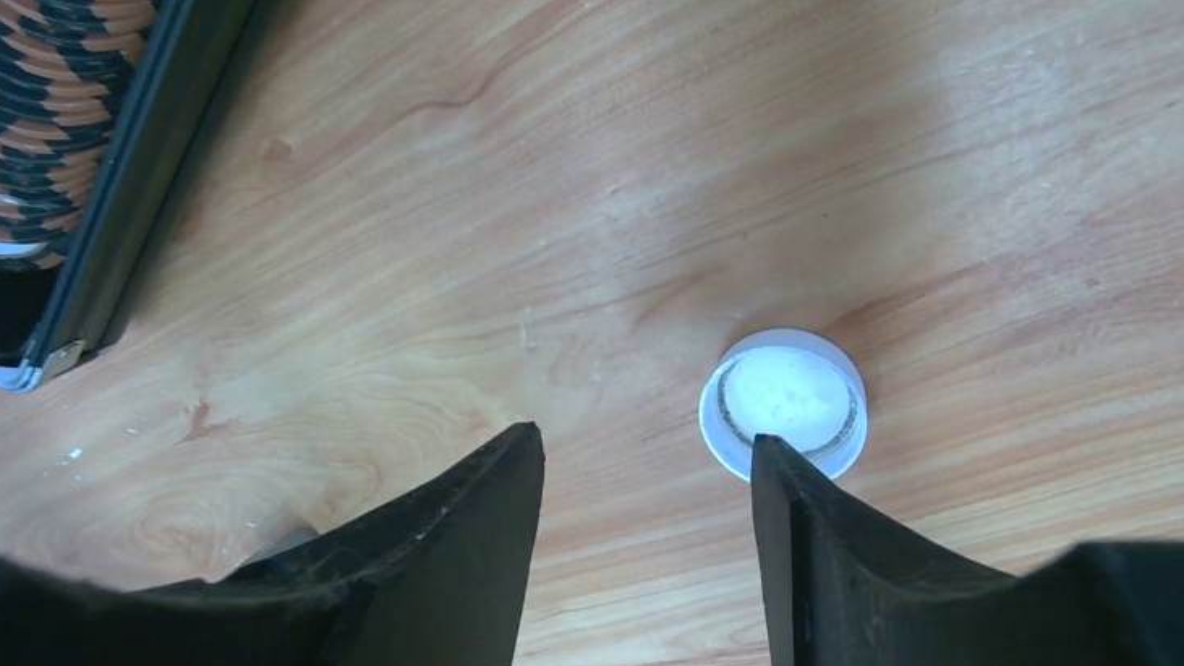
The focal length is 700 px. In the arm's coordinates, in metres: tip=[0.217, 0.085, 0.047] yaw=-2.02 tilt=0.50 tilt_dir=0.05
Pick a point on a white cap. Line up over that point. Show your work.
White cap: at (786, 386)
Where the gripper would land: (684, 369)
Error right in the picture ≈ 0.027 m
Error up in the picture ≈ 0.000 m
Picture right, in the arm's axes = (cos(yaw), sin(yaw)) = (cos(-2.02), sin(-2.02)) = (-0.434, -0.901)
Picture up, in the arm's axes = (-sin(yaw), cos(yaw)) = (0.901, -0.434)
Move = error right × picture right + error up × picture up = 0.027 × (-0.434, -0.901) + 0.000 × (0.901, -0.434) = (-0.012, -0.024) m
Goal = tip + move = (0.217, 0.085) + (-0.012, -0.024) = (0.205, 0.061) m
Distance to move = √((-0.012)² + (-0.024)²) = 0.027 m
Lined up to begin with (within 0.02 m)? 0.027 ≥ 0.02, so no
